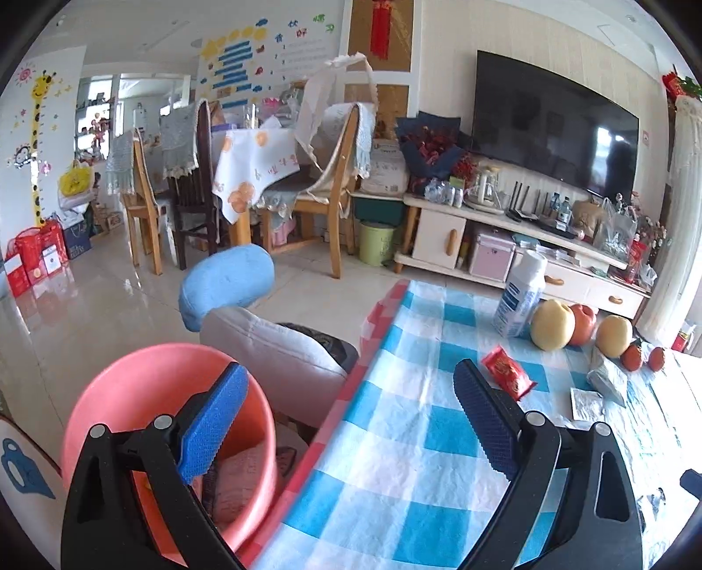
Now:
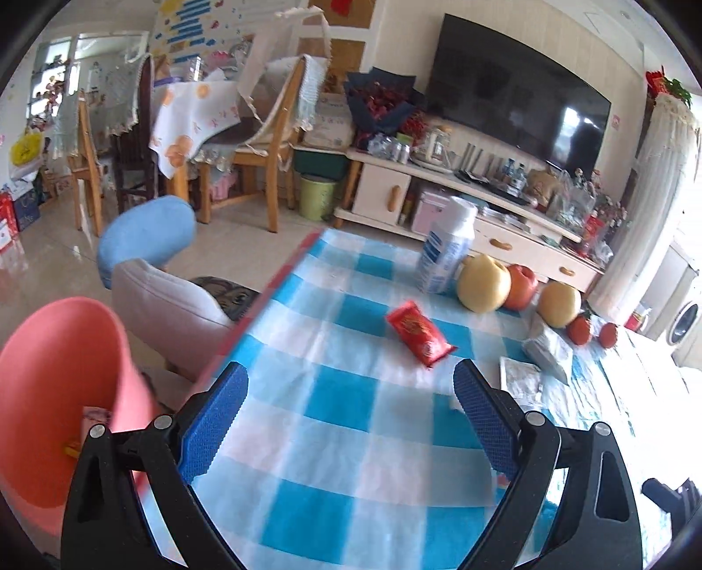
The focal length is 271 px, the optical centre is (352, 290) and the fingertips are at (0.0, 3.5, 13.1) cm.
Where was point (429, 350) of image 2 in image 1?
[517, 386]
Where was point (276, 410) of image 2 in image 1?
[400, 445]
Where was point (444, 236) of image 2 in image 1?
[521, 286]
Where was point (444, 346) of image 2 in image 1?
[527, 382]
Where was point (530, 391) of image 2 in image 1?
[595, 414]
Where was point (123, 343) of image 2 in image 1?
[263, 398]
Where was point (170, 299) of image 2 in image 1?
[279, 348]
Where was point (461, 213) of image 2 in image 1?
[534, 264]
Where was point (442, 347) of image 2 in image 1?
[526, 383]
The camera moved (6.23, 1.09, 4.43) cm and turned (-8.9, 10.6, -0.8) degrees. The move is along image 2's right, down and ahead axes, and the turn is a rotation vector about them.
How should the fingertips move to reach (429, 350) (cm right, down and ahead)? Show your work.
In image 1: (517, 386)
Lens distortion: too large to triangulate
Depth by eye ≈ 26.4 cm
Right of the camera ≈ 7.9 cm
Down from the camera ≈ 6.1 cm
From the fingertips = (right, down, depth) − fingertips = (7.9, 6.1, 26.4) − (0.0, 3.5, 13.1) = (7.9, 2.6, 13.3) cm
Between the fingers? no
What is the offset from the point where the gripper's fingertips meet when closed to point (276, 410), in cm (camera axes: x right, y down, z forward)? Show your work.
In image 1: (400, 445)
Lens distortion: too large to triangulate
Depth by eye ≈ 19.8 cm
Right of the camera ≈ -6.2 cm
Down from the camera ≈ 9.8 cm
From the fingertips = (right, down, depth) − fingertips = (-6.2, 9.8, 19.8) − (0.0, 3.5, 13.1) = (-6.2, 6.3, 6.7) cm
Between the fingers? no
